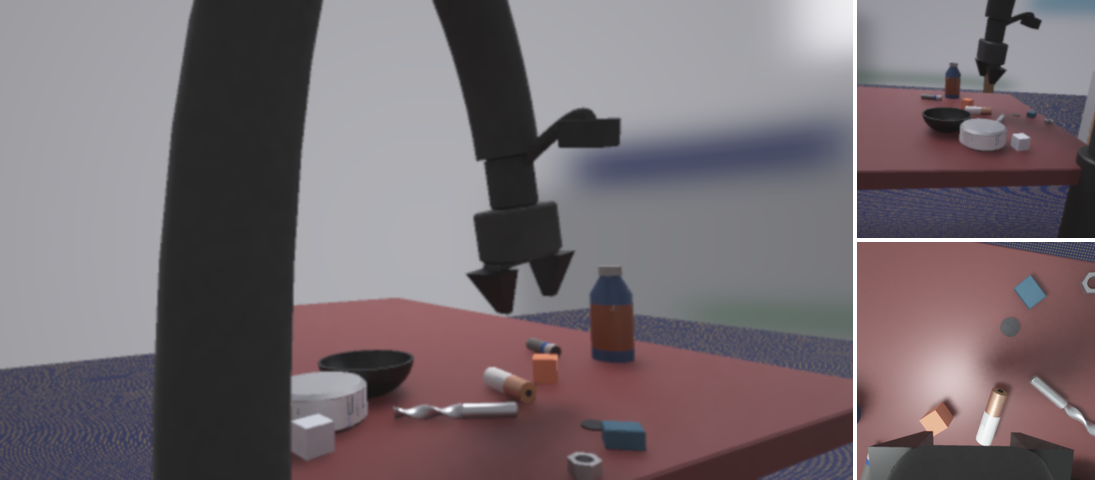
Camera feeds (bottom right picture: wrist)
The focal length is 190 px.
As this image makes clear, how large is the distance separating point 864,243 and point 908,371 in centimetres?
16.7

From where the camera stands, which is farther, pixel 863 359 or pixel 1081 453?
pixel 863 359

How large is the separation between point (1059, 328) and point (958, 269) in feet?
0.444

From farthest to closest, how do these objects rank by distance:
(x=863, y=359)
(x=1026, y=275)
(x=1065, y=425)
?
(x=863, y=359) > (x=1065, y=425) > (x=1026, y=275)

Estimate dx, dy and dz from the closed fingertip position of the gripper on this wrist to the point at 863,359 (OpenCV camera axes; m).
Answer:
(-0.154, -0.065, 0.110)

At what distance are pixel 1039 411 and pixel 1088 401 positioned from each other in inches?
2.25

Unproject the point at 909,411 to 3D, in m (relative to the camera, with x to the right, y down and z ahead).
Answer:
(-0.093, 0.071, 0.266)

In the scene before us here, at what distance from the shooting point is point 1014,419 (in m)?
0.243

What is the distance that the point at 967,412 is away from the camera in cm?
25.2

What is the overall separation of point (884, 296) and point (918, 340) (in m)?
0.071

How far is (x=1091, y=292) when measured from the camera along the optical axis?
195mm

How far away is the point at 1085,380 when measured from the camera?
0.220 meters

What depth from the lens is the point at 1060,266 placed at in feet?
0.667

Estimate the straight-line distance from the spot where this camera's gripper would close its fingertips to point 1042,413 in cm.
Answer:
11.8

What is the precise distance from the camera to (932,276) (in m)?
0.228

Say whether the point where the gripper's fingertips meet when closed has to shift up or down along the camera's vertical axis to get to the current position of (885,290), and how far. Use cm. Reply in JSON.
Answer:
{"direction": "up", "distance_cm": 15.3}

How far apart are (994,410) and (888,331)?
170mm

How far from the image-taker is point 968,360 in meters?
0.239

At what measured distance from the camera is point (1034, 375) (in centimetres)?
22.2

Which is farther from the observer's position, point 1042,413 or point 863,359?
point 863,359

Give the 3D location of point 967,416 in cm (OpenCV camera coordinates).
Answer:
(-1.2, 7.5, 25.3)

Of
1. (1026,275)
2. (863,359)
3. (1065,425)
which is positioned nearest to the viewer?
(1026,275)

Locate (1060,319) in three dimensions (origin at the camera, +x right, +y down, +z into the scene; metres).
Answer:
(0.095, -0.047, 0.213)

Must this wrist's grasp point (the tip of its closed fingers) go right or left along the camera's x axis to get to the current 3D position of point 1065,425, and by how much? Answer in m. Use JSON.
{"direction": "right", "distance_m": 0.114}

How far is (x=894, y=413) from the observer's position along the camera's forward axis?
271 millimetres

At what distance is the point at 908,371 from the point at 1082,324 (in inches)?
8.66

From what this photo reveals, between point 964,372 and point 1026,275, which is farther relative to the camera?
point 964,372
